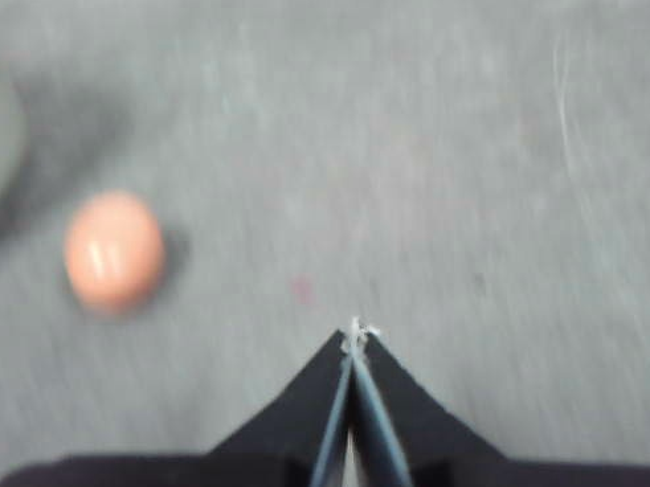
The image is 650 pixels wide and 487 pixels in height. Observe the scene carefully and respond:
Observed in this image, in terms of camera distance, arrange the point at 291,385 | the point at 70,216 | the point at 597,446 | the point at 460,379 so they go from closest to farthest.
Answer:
1. the point at 291,385
2. the point at 597,446
3. the point at 460,379
4. the point at 70,216

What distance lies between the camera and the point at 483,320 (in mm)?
273

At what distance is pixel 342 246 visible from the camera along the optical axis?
32.1 cm

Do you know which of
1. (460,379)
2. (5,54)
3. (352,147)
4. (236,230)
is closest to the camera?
(460,379)

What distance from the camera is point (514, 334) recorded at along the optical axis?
0.266m

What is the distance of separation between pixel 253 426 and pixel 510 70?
0.430 m

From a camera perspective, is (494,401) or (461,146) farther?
(461,146)

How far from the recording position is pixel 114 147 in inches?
16.40

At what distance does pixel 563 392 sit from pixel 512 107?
0.235 m

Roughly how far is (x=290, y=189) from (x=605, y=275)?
18.3 centimetres

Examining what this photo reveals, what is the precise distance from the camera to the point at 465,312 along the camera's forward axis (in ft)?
0.914

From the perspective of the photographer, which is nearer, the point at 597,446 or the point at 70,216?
the point at 597,446

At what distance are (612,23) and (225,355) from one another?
44.6cm

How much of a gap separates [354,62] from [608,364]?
1.065ft

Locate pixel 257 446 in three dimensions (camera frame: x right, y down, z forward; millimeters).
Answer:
(-9, 27, 82)

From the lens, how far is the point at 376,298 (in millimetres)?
291

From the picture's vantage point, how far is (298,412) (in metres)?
0.092

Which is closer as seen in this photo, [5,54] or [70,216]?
[70,216]

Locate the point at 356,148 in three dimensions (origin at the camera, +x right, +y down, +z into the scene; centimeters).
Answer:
(2.1, -6.2, 39.0)

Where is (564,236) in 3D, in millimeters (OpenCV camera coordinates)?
(127, -4, 310)

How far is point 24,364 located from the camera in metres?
0.282

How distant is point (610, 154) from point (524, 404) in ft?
0.646

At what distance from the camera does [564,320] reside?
0.884 feet
